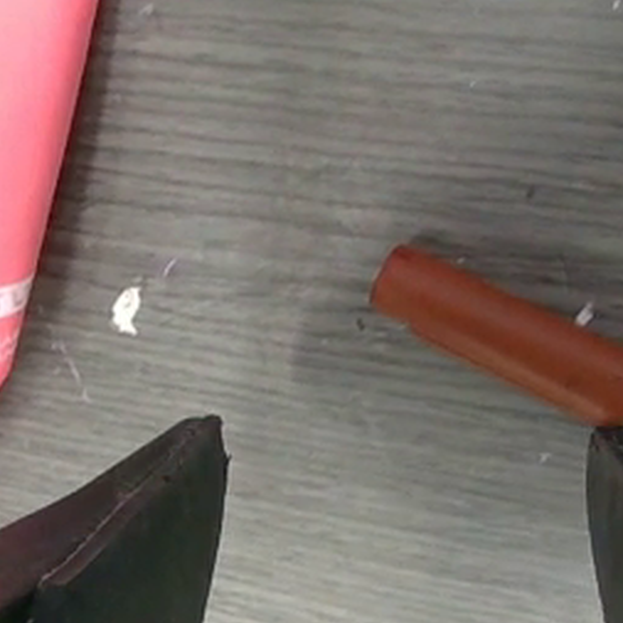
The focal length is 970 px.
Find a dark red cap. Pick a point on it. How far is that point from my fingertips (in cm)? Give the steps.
Where the fingertips would meet: at (403, 445), depth: about 14.9 cm
Dark red cap: at (513, 333), depth: about 14.1 cm
Ahead = object depth - fingertip depth = 14.1 - 14.9 = -0.8 cm
Right of the fingertips: about 1.6 cm
Down from the fingertips: about -1.7 cm
Straight-line distance = sqrt(ahead^2 + right^2 + down^2) = sqrt((-0.8)^2 + 1.6^2 + (-1.7)^2) = 2.5 cm
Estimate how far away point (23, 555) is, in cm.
9.2
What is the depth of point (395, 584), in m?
0.17
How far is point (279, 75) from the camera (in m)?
0.14
